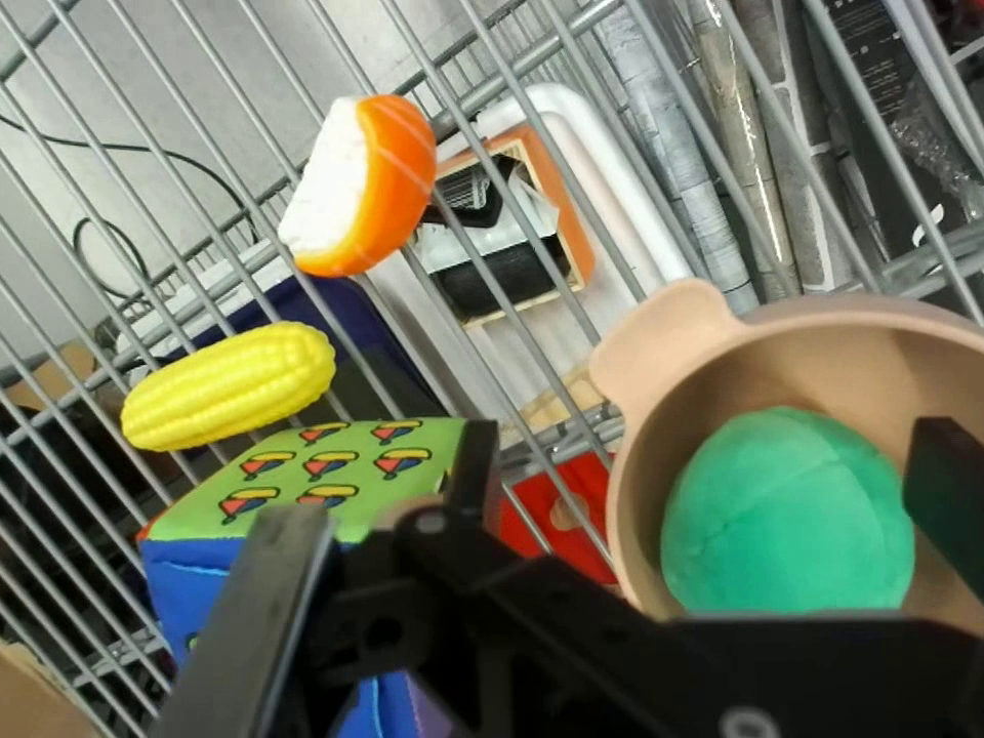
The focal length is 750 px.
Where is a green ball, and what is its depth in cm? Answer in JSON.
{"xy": [785, 531], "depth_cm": 17.6}
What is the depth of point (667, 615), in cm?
20.3
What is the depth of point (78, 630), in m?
0.385
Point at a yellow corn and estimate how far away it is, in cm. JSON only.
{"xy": [252, 377], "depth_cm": 24.0}
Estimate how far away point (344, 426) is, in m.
0.259
